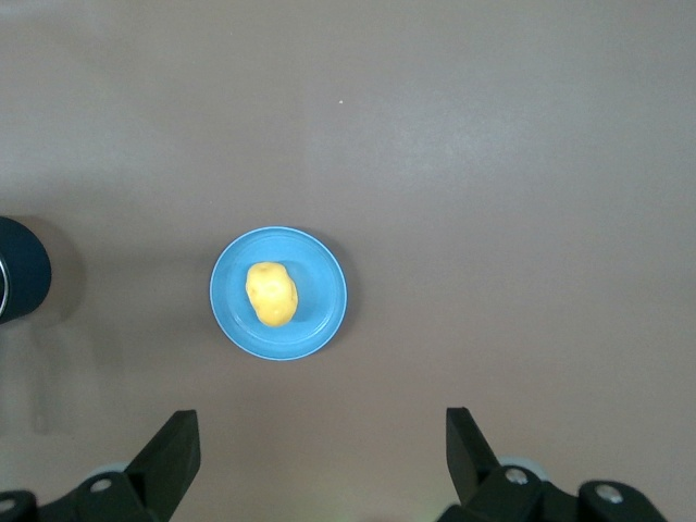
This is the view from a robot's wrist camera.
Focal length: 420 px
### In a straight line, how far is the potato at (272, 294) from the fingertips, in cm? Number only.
41.0

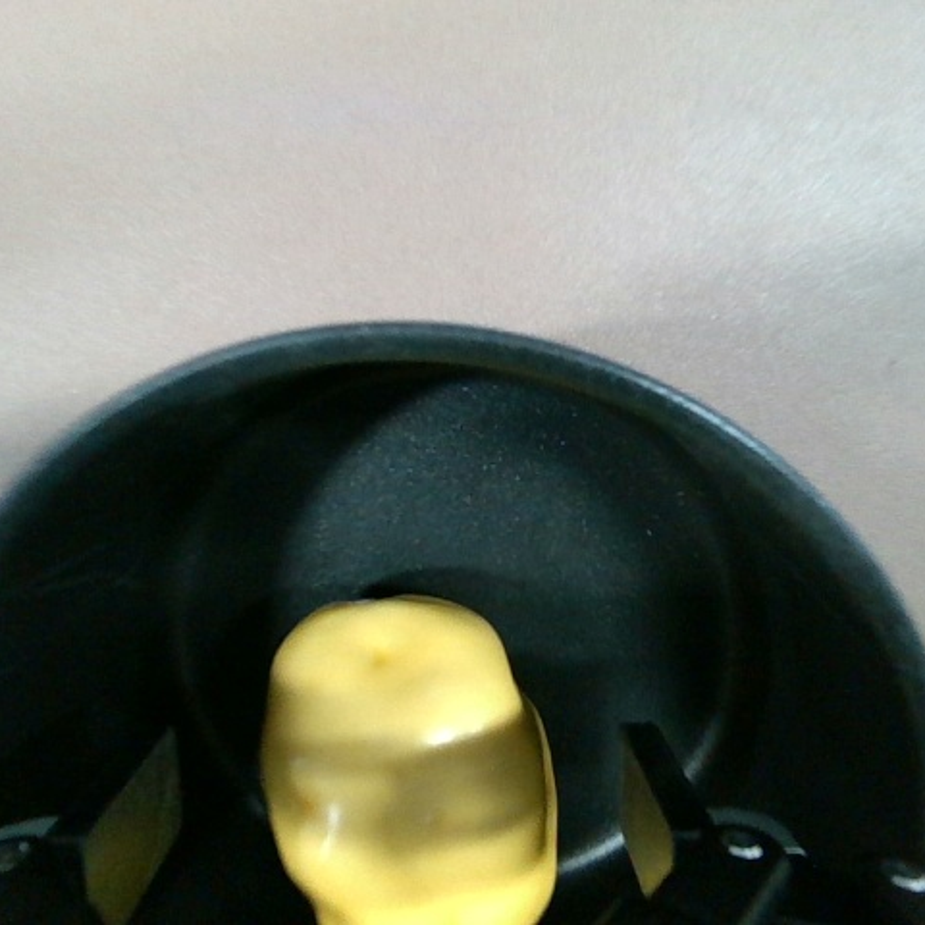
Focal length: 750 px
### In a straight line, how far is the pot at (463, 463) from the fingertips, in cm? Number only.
6.6

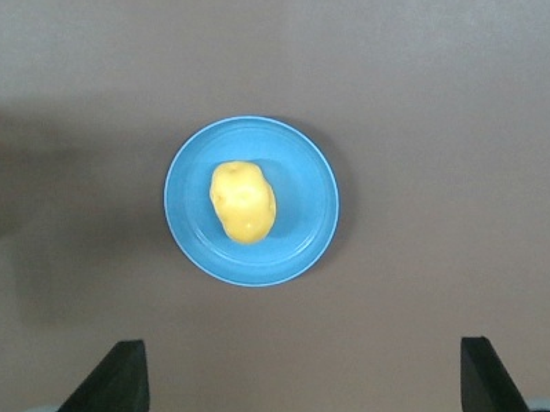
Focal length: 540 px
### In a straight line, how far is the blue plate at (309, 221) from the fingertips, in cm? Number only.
44.7

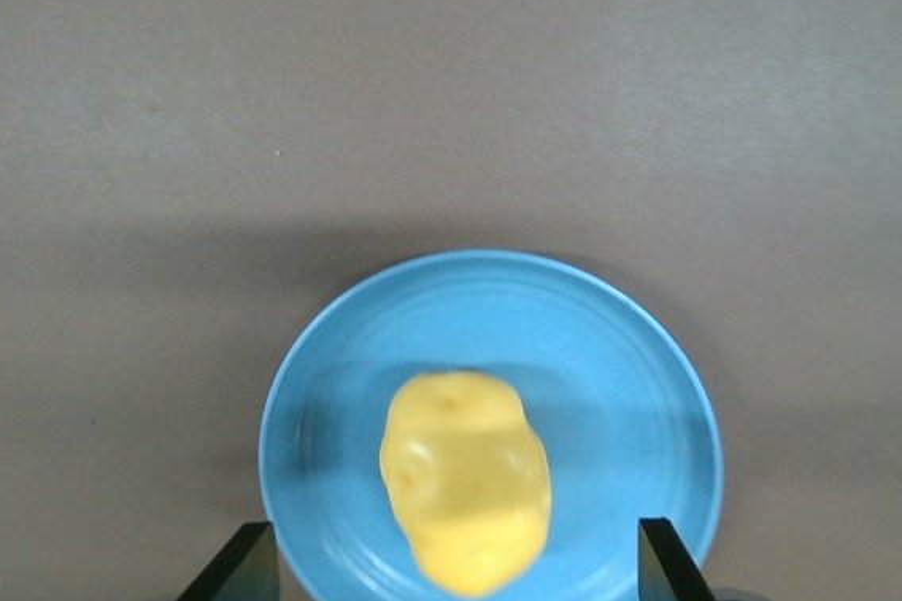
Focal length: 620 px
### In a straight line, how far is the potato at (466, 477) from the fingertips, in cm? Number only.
6.0

